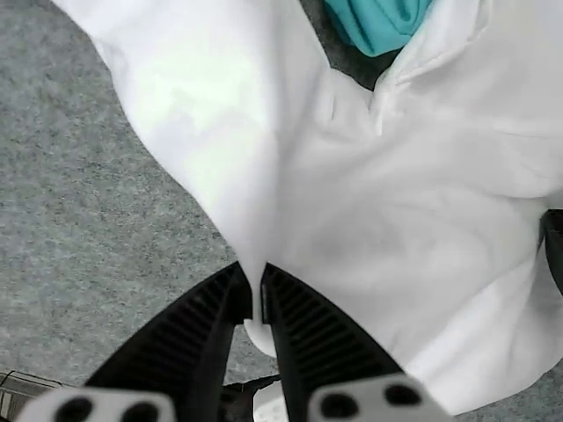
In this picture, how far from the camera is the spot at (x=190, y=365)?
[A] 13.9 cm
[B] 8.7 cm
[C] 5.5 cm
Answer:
B
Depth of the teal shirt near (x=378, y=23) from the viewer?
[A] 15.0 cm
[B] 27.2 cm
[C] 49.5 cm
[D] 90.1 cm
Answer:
A
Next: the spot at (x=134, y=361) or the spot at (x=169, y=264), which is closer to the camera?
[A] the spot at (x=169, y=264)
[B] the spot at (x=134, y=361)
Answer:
B
